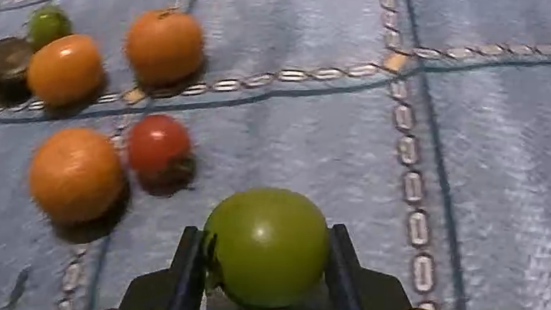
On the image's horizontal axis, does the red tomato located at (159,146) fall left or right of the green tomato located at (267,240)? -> left
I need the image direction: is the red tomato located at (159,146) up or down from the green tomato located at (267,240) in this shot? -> up
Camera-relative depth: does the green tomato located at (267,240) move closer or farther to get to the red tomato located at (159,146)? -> farther
